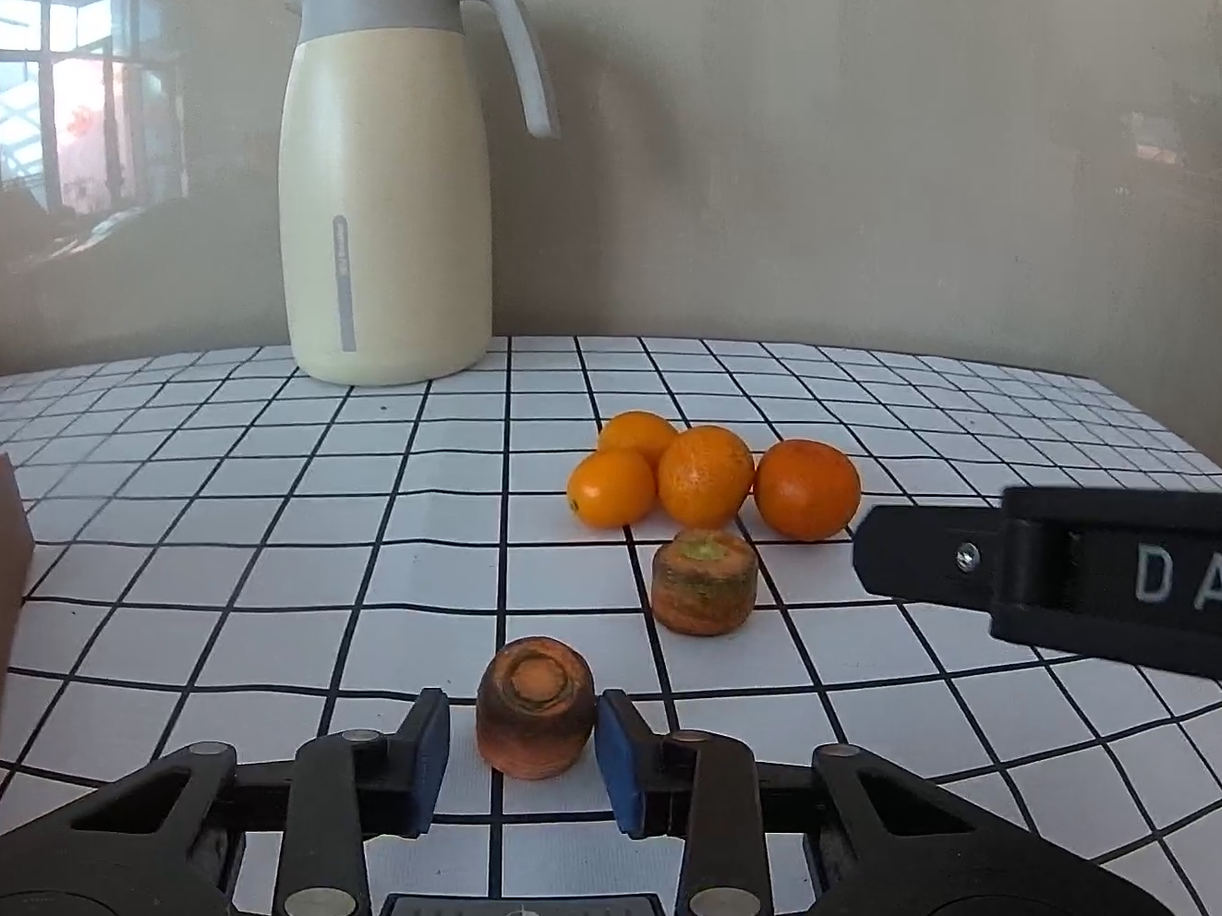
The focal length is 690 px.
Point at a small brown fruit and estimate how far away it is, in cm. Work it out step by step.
Location: (536, 692)
Endpoints: (535, 637), (535, 779)
Apparent size = 779 - 637 = 142 px
Actual size ≈ 3.4 cm
Distance = focal length × actual size / apparent size = 690 × 3.4 / 142 = 16.5 cm
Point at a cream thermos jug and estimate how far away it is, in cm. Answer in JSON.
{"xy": [382, 154], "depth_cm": 32.9}
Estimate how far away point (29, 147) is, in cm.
41.3
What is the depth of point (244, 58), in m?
0.399
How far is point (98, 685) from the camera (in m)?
0.184
